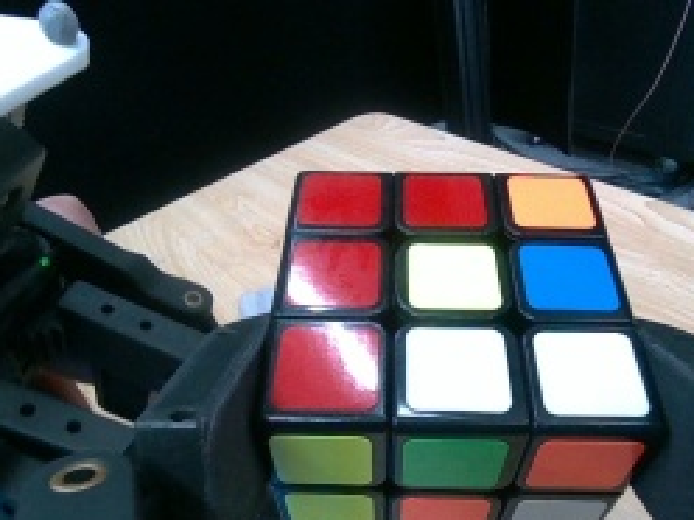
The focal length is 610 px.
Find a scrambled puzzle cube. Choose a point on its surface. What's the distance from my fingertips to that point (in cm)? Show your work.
Where the fingertips would meet: at (433, 370), depth ≈ 11.2 cm
Scrambled puzzle cube: at (463, 412), depth ≈ 7.2 cm
Forward = object depth − fingertip depth = 7.2 − 11.2 = -4.0 cm
Right of the fingertips ≈ 0.0 cm
Down from the fingertips ≈ 0.3 cm
Distance = √(forward² + right² + down²) = √((-4.0)² + 0.0² + 0.3²) = 4.0 cm
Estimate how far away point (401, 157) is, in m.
0.526
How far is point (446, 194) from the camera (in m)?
0.097
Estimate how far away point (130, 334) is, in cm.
14.6
